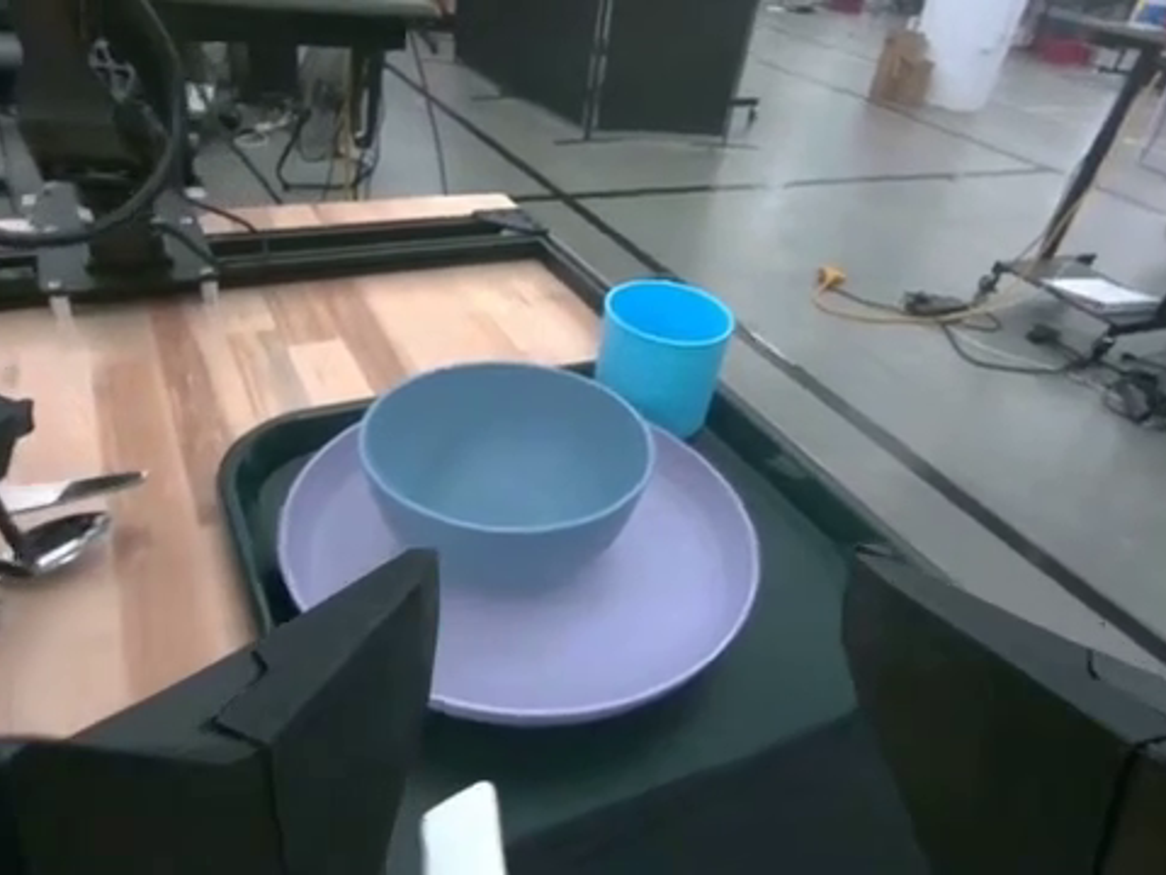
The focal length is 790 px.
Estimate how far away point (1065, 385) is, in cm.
260.6
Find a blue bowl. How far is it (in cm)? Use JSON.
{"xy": [504, 446], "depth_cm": 47.3}
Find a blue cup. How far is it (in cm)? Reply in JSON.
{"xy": [666, 353], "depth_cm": 50.2}
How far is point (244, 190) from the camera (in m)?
2.93
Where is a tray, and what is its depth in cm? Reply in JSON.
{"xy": [725, 781], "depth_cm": 35.5}
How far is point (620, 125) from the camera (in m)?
4.40
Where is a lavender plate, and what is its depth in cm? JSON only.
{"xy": [564, 652], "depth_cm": 39.1}
